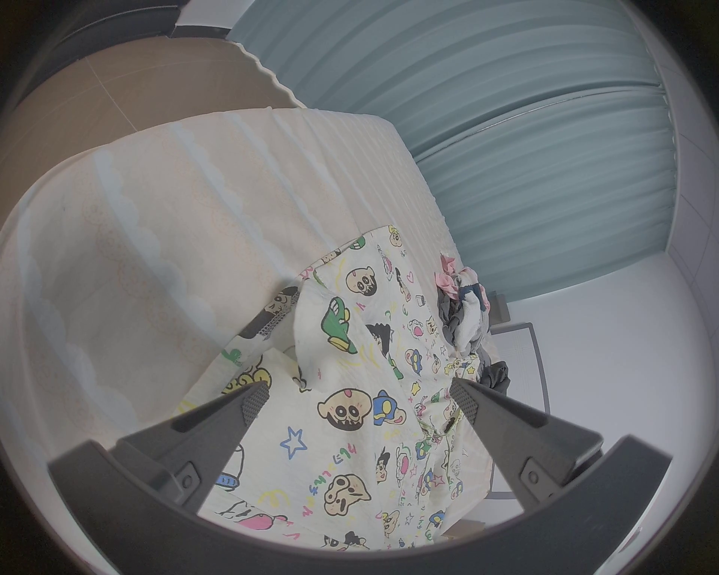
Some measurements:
1. What's the depth of the spot at (487, 314) in this frame, in metres?
0.584 metres.
2. Of the two, the spot at (235, 131) and the spot at (419, 233), which one is farther back?
The spot at (419, 233).
3. ok so the spot at (268, 184) and the spot at (473, 332), which one is further away from the camera in this shot
The spot at (473, 332).
